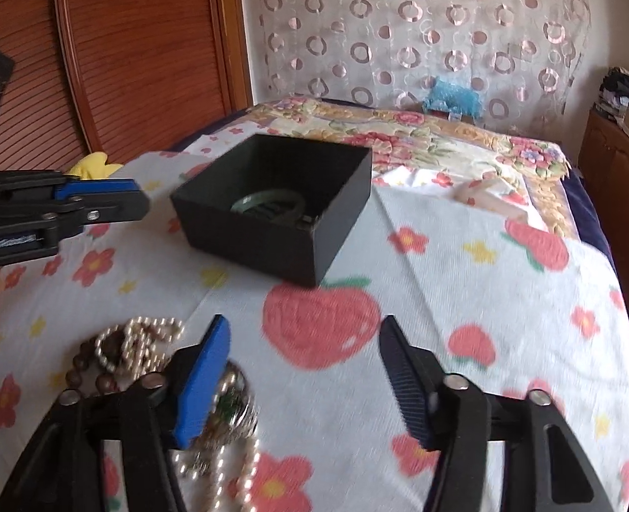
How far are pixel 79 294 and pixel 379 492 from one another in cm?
28.5

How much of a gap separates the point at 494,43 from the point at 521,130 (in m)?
0.587

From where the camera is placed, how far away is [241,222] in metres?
0.199

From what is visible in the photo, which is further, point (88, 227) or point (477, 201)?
point (477, 201)

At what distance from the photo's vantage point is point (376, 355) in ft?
0.581

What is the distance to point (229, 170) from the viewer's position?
275mm

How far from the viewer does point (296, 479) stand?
0.410 ft

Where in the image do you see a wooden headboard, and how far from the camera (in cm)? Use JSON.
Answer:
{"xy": [134, 28], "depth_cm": 66.8}

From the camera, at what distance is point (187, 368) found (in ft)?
0.260

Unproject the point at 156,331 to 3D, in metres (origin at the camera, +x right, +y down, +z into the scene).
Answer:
(-0.108, 0.053, 0.185)

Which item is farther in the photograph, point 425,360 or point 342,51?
point 342,51

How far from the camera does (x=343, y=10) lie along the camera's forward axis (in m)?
1.491

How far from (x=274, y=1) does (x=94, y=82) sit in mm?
1624

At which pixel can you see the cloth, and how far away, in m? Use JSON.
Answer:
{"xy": [454, 299], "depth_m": 0.202}

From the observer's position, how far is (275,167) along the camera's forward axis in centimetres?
30.2

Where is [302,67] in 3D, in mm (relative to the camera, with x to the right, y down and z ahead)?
(-76, -1362, 1889)

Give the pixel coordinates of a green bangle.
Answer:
(264, 205)

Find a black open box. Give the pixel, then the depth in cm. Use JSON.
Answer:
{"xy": [267, 244], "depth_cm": 20.3}

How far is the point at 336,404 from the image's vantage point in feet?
0.511

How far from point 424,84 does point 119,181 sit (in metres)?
2.032

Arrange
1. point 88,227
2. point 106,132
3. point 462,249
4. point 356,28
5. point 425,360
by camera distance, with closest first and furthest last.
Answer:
1. point 425,360
2. point 462,249
3. point 88,227
4. point 106,132
5. point 356,28
